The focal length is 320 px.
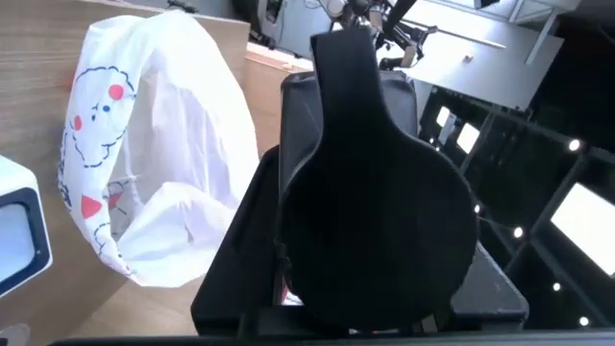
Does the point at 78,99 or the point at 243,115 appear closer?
the point at 78,99

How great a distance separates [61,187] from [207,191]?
0.192m

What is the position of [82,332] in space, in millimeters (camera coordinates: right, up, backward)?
(-358, -258, -492)

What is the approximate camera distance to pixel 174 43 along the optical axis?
0.335 metres

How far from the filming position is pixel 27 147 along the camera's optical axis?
321mm

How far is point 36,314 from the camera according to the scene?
409mm

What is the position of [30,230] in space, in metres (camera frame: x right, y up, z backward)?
(-0.254, -0.055, -0.284)

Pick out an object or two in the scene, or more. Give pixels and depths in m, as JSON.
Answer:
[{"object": "bag", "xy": [162, 192], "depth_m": 0.482}, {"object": "scanner", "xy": [19, 236], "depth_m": 0.276}, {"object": "package", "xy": [197, 226], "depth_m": 0.488}]

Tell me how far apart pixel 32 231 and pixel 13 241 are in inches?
0.61

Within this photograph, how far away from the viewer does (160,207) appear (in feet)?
1.564

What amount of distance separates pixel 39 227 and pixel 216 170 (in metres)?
0.225

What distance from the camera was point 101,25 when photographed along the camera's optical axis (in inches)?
11.76

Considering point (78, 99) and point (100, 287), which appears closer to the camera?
point (78, 99)

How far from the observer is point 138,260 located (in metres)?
0.415

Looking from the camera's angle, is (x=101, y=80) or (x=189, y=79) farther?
(x=189, y=79)

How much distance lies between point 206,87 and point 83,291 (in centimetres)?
38.6

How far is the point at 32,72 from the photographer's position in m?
0.300

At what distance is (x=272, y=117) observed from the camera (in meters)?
0.832
